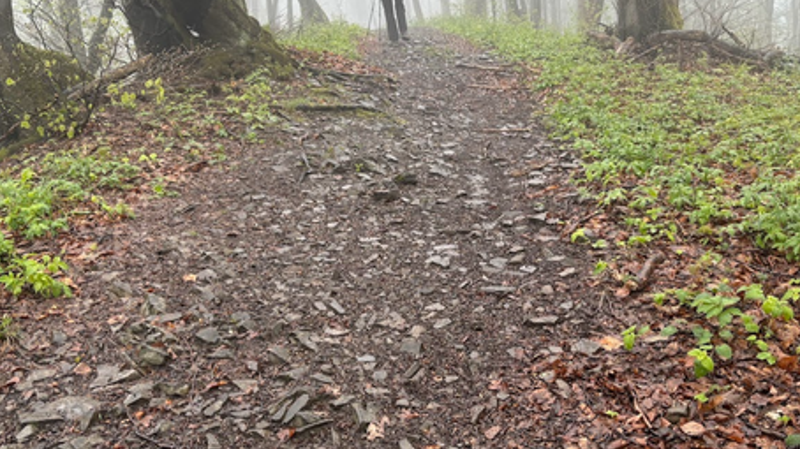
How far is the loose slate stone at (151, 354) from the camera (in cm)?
395.1
